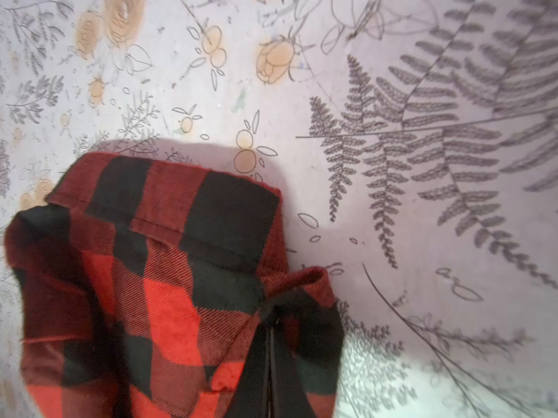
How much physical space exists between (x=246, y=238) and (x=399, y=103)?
7.7cm

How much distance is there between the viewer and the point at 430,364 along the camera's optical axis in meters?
0.091

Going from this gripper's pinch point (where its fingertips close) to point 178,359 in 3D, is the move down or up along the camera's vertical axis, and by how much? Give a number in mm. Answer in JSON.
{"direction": "down", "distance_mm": 28}

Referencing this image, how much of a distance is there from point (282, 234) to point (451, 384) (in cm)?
8.0

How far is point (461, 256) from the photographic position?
0.275 feet

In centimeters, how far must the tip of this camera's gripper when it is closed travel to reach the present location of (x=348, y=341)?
3.5

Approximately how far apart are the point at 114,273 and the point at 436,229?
17.0 cm

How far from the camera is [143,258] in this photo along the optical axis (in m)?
0.127

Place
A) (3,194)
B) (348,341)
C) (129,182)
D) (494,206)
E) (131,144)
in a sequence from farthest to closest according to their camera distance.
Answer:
(3,194) > (131,144) > (129,182) > (348,341) > (494,206)

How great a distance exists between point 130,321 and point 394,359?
143 millimetres

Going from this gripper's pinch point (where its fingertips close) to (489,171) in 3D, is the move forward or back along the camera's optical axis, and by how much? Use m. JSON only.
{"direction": "back", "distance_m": 0.017}

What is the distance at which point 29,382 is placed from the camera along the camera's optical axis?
4.76 inches

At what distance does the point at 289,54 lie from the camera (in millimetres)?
101

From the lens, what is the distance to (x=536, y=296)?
0.077 meters

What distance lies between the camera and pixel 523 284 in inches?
3.07

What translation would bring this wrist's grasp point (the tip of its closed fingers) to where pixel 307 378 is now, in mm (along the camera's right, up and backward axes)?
(16, -17, -4)

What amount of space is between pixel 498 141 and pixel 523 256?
0.035 meters

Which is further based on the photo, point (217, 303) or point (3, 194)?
point (3, 194)

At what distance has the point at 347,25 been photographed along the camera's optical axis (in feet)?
0.299

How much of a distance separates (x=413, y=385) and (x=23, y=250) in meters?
0.220

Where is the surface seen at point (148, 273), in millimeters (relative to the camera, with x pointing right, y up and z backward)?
(-72, -33, -126)

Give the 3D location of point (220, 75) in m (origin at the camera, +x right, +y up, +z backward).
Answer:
(-0.030, 0.064, -0.116)

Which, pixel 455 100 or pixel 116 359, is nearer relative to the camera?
pixel 455 100

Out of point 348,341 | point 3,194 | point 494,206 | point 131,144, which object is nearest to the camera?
point 494,206

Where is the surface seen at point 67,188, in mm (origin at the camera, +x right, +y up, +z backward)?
(-134, 12, -143)

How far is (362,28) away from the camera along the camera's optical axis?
0.089 metres

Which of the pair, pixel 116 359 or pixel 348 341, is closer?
pixel 348 341
